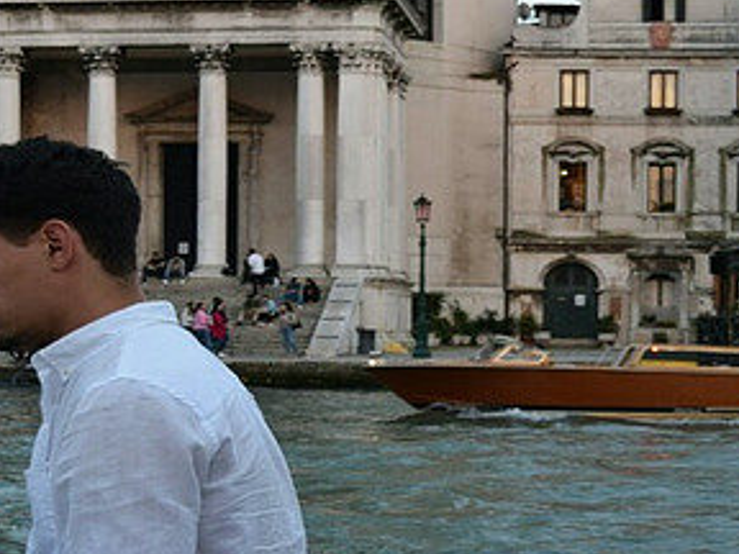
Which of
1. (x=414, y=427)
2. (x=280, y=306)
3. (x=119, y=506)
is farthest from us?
(x=280, y=306)

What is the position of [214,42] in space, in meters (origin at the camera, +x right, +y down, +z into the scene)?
(-3.94, -5.96, 48.96)

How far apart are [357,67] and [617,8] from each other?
8466 mm

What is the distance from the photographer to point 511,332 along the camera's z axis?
5309 centimetres

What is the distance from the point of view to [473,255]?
54349mm

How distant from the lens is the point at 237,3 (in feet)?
160

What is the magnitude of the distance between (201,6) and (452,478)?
31.5 m

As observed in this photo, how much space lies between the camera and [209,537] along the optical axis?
3415mm

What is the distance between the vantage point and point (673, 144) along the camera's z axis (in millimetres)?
53030

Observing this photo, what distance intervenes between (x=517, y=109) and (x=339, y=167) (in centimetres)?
673

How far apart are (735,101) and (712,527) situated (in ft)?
128

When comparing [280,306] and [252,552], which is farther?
[280,306]

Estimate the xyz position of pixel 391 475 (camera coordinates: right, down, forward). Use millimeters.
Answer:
(221, 2011, 19353)

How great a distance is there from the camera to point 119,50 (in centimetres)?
4965

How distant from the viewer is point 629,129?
53.1 meters

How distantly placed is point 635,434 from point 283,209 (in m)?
29.1

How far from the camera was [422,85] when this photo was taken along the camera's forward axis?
55.2 m

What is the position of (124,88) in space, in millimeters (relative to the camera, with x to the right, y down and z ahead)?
(-6835, -5265, 53909)

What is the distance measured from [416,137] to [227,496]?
51.9m

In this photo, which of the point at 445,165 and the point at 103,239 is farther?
the point at 445,165

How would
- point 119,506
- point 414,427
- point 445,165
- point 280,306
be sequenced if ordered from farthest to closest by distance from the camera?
point 445,165, point 280,306, point 414,427, point 119,506

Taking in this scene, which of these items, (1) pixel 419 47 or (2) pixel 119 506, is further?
(1) pixel 419 47

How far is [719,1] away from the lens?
52605 mm
